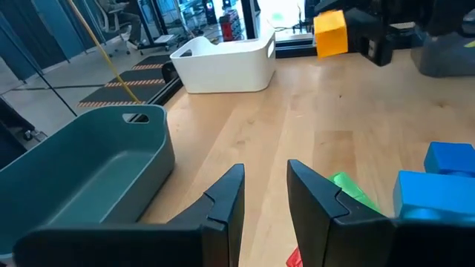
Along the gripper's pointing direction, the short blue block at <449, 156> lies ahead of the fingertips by 10.1 cm.
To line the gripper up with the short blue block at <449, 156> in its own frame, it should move 18.0 cm to the right and 3.6 cm down.
